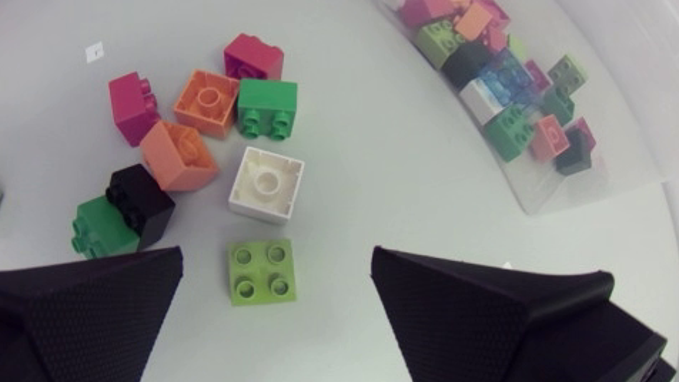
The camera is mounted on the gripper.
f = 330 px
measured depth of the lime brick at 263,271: 14.9 cm.
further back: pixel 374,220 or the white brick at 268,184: Pixel 374,220.
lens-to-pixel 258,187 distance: 15.8 cm.
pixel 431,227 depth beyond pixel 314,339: 3.8 cm.
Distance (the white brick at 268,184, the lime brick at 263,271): 4.6 cm.
